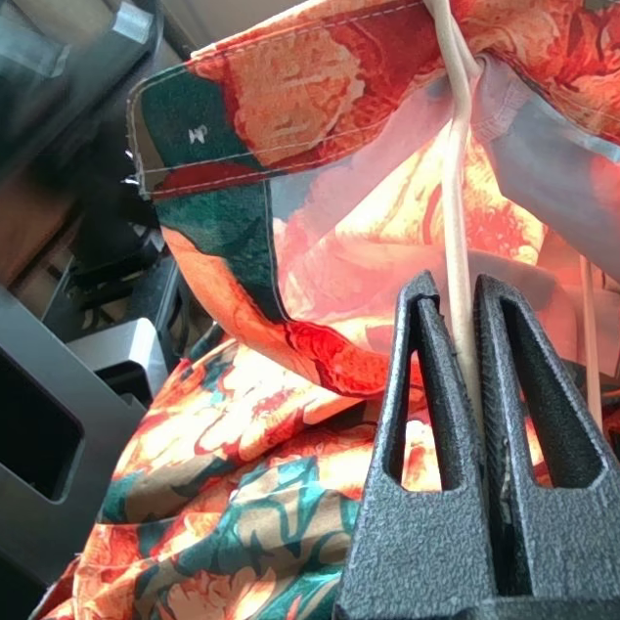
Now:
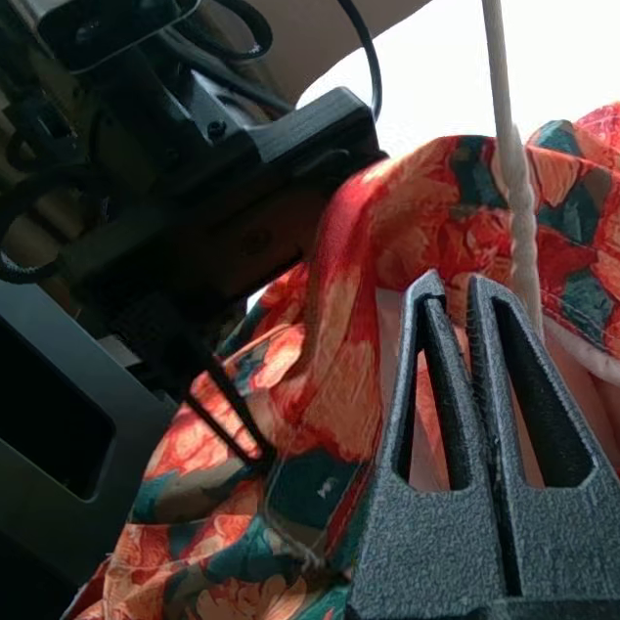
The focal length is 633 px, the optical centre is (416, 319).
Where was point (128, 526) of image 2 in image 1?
[98, 526]
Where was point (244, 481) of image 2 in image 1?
[214, 478]
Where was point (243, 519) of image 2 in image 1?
[212, 516]
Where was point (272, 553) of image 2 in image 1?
[242, 545]
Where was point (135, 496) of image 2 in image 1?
[104, 496]
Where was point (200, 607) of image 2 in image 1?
[172, 601]
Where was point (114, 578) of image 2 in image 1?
[84, 577]
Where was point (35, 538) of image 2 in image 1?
[5, 538]
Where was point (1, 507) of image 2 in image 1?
out of view
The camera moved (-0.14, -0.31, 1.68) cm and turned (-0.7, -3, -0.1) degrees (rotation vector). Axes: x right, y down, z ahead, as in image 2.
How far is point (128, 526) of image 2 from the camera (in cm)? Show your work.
Same point in image 1: (98, 526)
Lens distortion: small
Without the rotation = (98, 526) rotated by (0.7, 3, 0.1) degrees = (139, 512)
Parallax in y = 512 - 526 = -14 px
Pixels from centre = 512 - 319 = 193 px
Depth = (focal length * move down - pixels from centre * move ahead) / parallax = (633 * (-0.31) - 193 * 1.68) / (-14) = (-196.23 - 324.24) / (-14) = -520.47 / (-14) = 37.2 cm
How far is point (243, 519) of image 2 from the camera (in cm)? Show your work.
Same point in image 1: (212, 516)
Lens distortion: small
Without the rotation = (212, 516) rotated by (0.7, 3, 0.1) degrees = (248, 504)
Parallax in y = 504 - 519 = -15 px
Pixels from centre = 504 - 319 = 185 px
Depth = (focal length * move down - pixels from centre * move ahead) / parallax = (633 * (-0.31) - 185 * 1.68) / (-15) = (-196.23 - 310.8) / (-15) = -507.03 / (-15) = 33.8 cm
